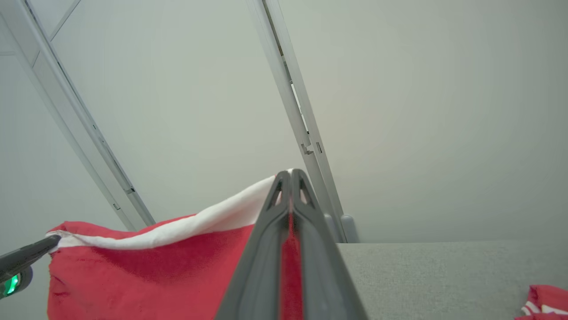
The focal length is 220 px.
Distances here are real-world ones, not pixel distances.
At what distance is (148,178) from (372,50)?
103.7cm

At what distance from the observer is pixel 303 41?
555 mm

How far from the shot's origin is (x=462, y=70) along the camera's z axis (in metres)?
0.46

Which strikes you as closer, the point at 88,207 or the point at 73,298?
the point at 73,298

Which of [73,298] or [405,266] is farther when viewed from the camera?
[405,266]

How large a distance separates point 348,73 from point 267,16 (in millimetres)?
265

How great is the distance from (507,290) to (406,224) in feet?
1.22

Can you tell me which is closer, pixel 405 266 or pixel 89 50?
pixel 405 266

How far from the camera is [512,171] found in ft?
1.60

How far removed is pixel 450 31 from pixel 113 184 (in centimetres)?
146.1

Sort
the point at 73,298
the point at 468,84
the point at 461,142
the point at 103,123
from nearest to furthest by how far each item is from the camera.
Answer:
the point at 73,298 → the point at 468,84 → the point at 461,142 → the point at 103,123

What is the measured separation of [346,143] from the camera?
609 mm

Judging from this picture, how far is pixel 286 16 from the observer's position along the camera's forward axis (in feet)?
1.80

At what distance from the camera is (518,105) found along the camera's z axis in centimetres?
44.2

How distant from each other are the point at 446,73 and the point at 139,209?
136.9 cm

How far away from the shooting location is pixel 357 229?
0.70 metres

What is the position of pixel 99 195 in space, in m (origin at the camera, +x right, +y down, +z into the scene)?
(-0.972, 0.194, 1.125)

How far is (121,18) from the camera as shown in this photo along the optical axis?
74.6 centimetres

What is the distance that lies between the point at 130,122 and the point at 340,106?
34.39 inches

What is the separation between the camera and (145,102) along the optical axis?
2.786 ft

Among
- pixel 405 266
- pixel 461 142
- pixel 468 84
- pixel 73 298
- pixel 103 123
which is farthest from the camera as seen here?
pixel 103 123

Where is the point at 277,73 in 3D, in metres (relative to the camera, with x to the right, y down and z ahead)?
(-0.017, -0.237, 0.614)

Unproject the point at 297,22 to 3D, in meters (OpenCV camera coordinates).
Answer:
(0.033, -0.338, 0.544)
